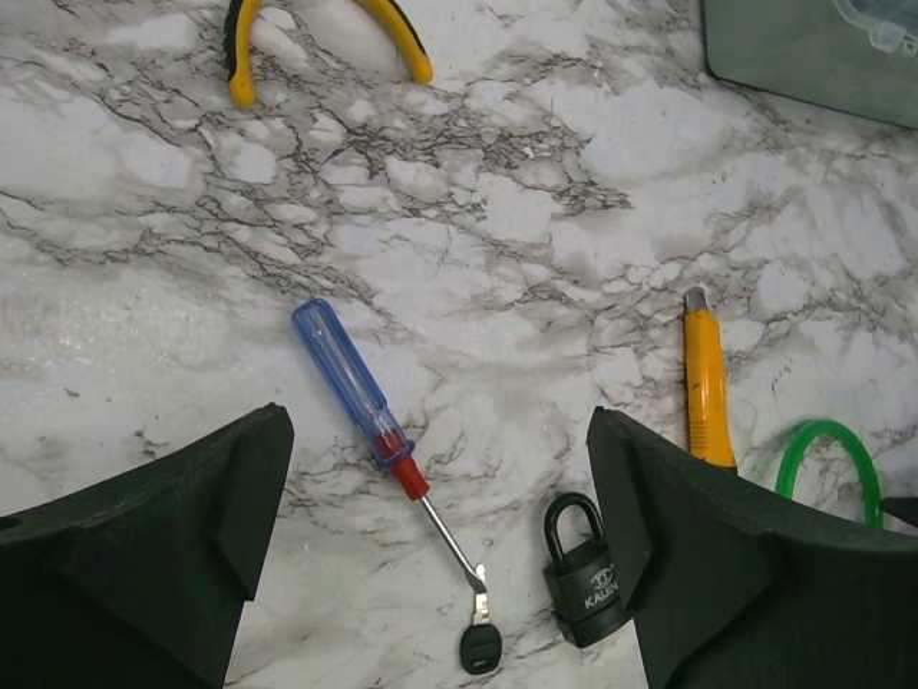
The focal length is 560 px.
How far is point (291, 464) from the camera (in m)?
0.294
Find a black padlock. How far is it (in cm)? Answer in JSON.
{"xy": [581, 582], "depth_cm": 34.3}
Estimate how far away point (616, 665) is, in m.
0.384
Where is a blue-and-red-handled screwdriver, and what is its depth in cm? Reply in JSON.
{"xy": [317, 323], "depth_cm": 28.4}
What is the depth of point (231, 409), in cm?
28.1
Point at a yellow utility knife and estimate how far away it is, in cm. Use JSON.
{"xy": [706, 372], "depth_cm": 40.5}
